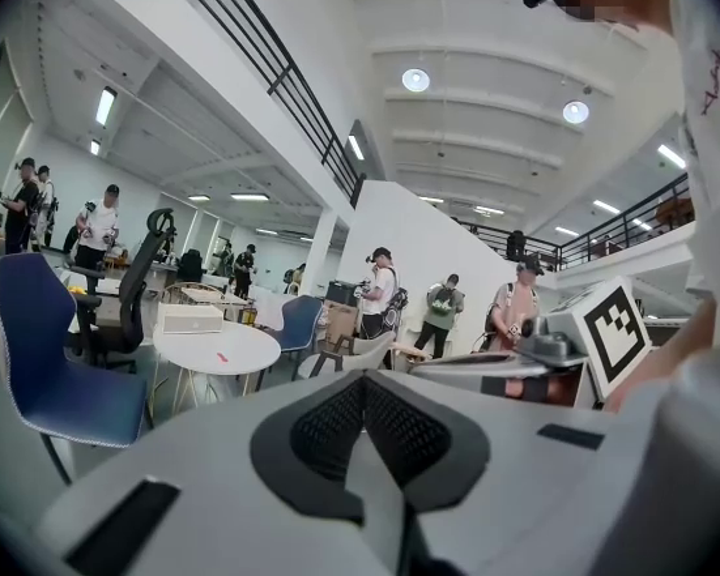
**At what distance from the camera does the spot at pixel (234, 385) appear?**
1.36 m

**Report the point-to-point distance between the spot at pixel (393, 146) and the spot at pixel (344, 301).**
5.69 m

**The spot at pixel (344, 301) is how far from the camera?**
3.52 m

**Depth estimate for the spot at pixel (393, 146), please.**
5.73 m

**I want to know how far the spot at pixel (468, 316) is from the camera.**
3.48 m

